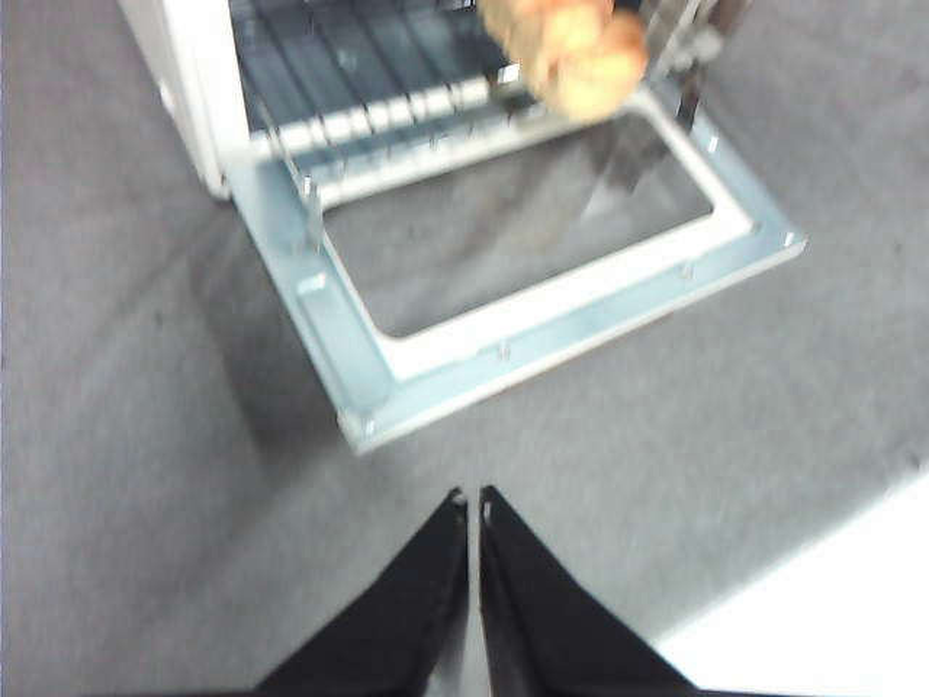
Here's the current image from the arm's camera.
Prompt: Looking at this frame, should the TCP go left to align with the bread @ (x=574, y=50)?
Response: No.

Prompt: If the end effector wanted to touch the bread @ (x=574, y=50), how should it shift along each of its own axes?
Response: 4.7 cm to the right / 9.5 cm up / 23.3 cm forward.

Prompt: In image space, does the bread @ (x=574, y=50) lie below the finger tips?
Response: No.

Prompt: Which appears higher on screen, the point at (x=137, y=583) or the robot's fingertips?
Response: The robot's fingertips.

